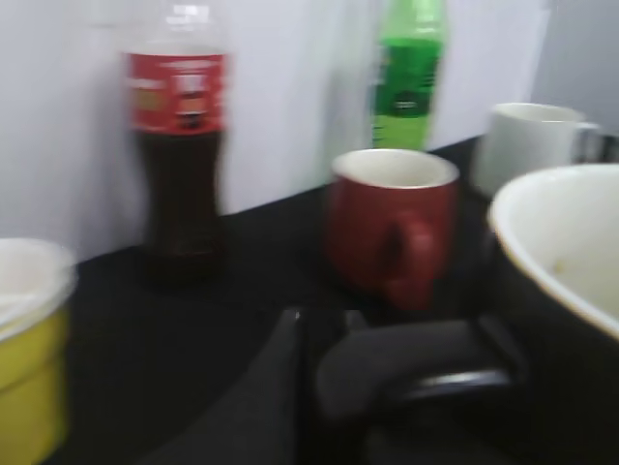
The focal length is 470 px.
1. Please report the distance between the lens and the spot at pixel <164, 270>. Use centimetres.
32.2cm
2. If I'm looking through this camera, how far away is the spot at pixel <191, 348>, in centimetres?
27.4cm
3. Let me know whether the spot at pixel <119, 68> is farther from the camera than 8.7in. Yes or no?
yes
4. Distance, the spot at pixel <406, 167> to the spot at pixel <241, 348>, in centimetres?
18.1cm
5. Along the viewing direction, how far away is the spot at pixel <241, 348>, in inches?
10.8in
